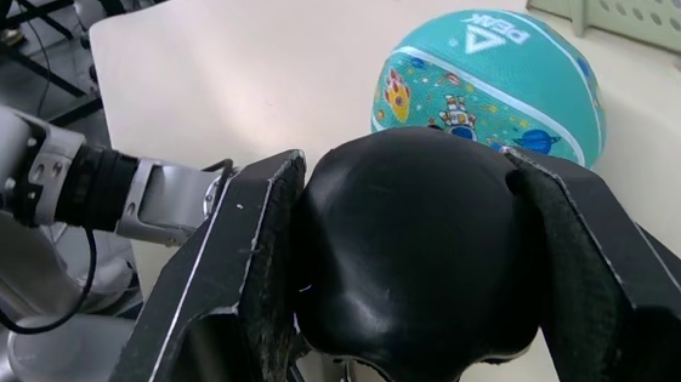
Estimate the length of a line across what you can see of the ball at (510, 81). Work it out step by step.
Physical size ≈ 15.1 cm
Opposite edges: (386, 61), (600, 97)
Size in the image = sqrt((600 - 386)^2 + (97 - 61)^2) = 217 px
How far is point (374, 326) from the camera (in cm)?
6.8
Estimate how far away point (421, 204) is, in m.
0.077
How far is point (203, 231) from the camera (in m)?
0.067
